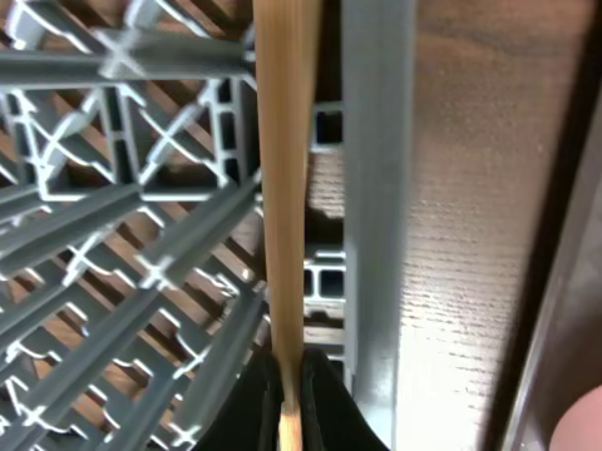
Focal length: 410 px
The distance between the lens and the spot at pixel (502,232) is 0.177 m.
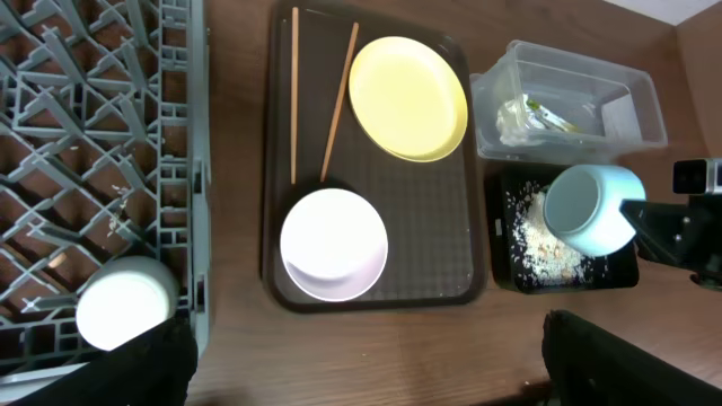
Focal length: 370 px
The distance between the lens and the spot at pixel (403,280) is 0.465 m.
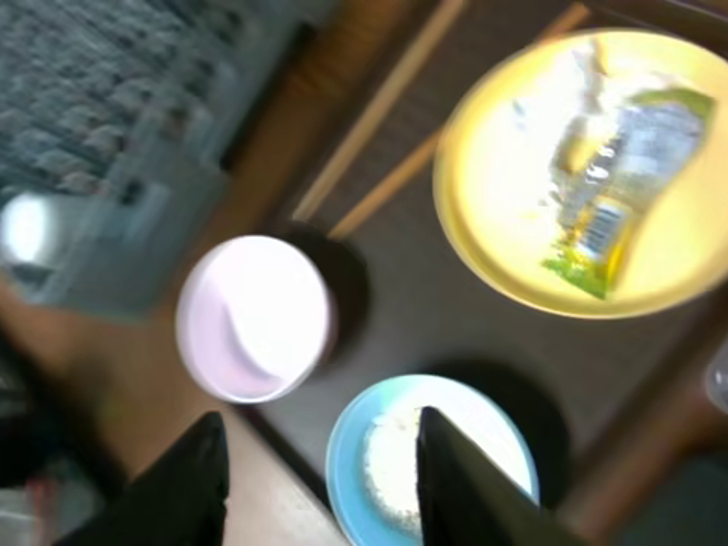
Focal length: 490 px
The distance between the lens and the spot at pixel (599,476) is 0.305 m.
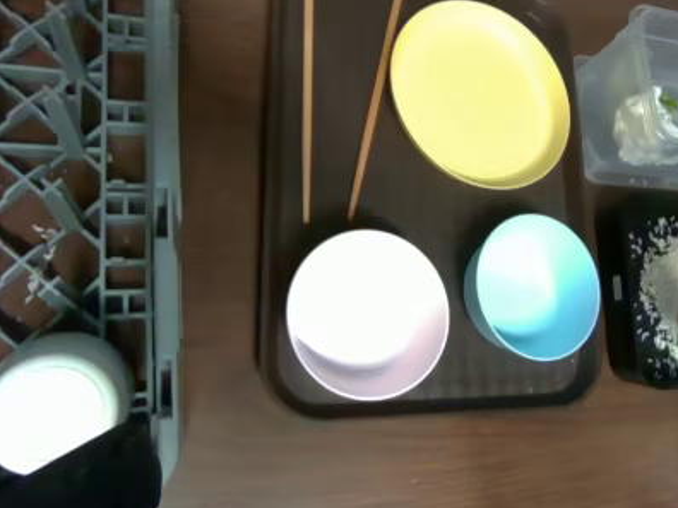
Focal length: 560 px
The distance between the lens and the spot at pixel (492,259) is 0.470 m.
